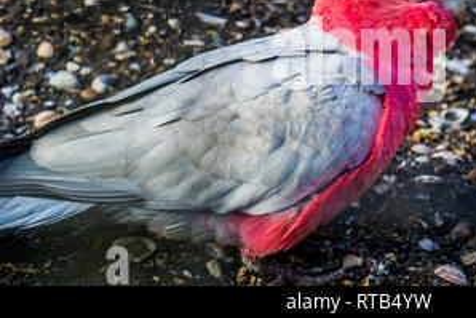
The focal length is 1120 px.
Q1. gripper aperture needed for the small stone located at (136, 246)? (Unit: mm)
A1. 13 millimeters

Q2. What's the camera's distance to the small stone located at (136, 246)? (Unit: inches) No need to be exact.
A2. 24 inches

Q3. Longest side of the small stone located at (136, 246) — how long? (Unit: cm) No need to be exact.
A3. 2 centimeters

